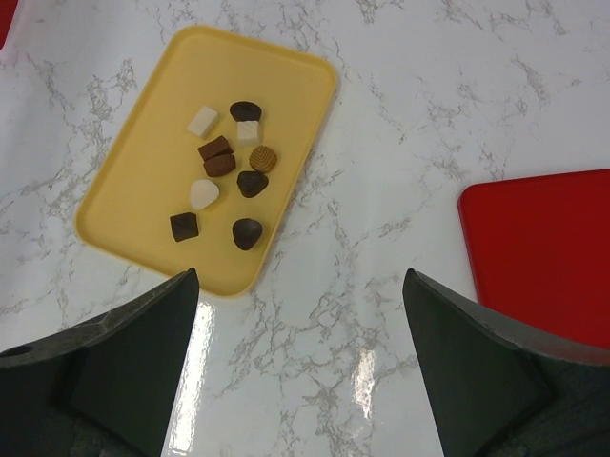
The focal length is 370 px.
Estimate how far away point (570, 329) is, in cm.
35.9
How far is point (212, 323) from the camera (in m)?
0.39
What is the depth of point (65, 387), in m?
0.07
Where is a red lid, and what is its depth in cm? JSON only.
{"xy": [537, 232], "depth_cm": 38.5}
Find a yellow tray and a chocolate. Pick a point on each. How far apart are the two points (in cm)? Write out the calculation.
Yellow tray: at (211, 67), depth: about 46.6 cm
Chocolate: at (246, 228), depth: about 38.5 cm
Offset across the image: about 21.2 cm
Depth offset = 46.6 - 38.5 = 8.1 cm
Distance = sqrt(offset across the image^2 + depth offset^2) = sqrt(21.2^2 + 8.1^2) = 22.7 cm
